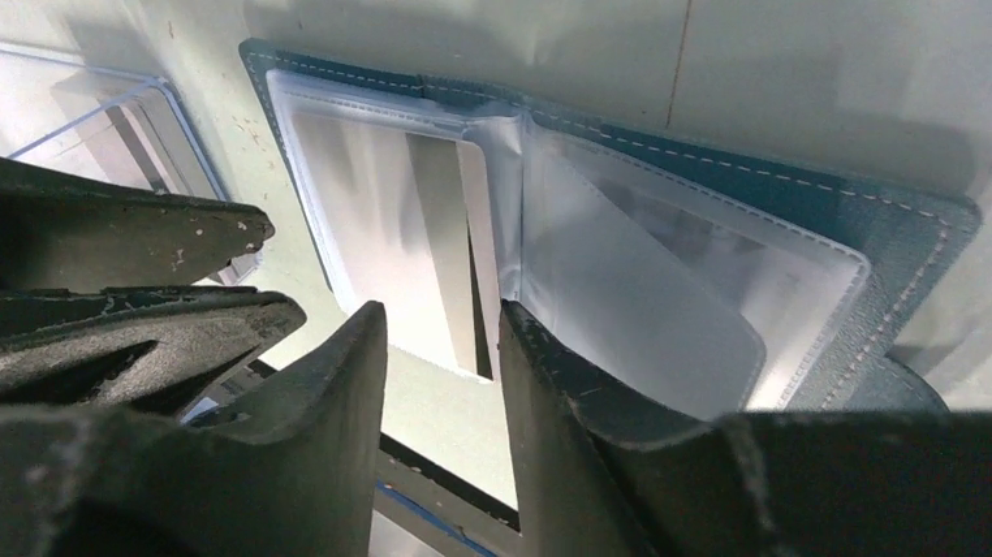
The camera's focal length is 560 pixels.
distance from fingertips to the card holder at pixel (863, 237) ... 9.3 cm
